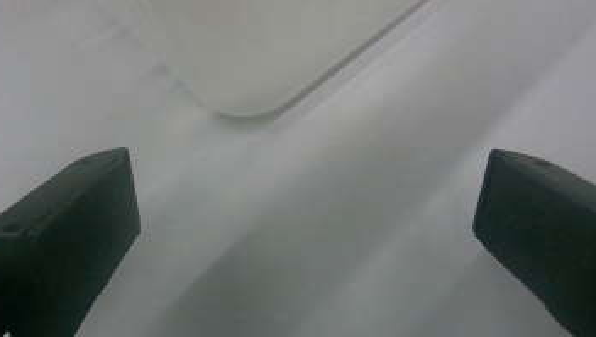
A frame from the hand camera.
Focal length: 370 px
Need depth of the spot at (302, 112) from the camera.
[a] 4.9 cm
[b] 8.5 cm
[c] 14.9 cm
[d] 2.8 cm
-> c
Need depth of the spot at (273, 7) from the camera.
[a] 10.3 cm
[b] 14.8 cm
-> a
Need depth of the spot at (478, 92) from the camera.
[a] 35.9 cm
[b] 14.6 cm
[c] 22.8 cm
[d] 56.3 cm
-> b
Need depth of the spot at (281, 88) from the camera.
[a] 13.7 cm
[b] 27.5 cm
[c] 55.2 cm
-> a
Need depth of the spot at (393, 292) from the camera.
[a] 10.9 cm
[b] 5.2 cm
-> a
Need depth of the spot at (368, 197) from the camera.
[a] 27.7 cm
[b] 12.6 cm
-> b
